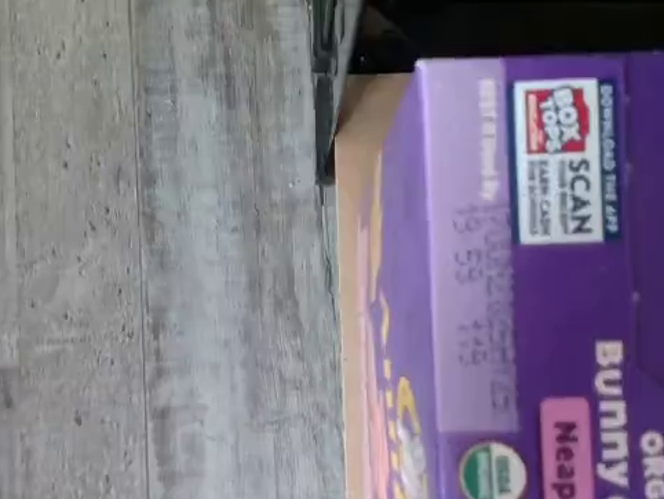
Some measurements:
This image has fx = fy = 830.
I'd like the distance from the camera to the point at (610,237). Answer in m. 0.126 meters
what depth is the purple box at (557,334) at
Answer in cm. 12.4 centimeters
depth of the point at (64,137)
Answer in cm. 39.7 centimeters
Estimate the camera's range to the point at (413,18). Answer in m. 0.281 meters
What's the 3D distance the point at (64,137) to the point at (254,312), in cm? 12.2 centimeters
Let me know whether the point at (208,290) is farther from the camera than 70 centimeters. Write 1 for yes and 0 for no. 0
